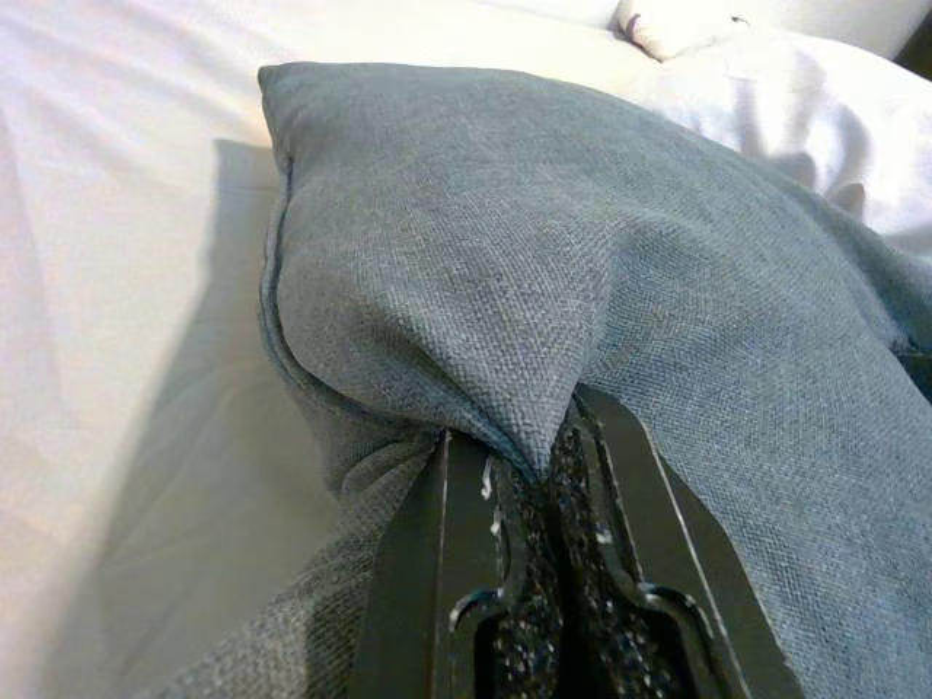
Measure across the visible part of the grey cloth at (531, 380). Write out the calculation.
True size ≈ 15.1 cm
Edges: (286, 380), (911, 382)
Apparent size = √((911 − 286)² + (382 − 380)²) = 625 px
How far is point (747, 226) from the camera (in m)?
0.160
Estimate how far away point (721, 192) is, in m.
0.176
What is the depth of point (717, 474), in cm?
10.3
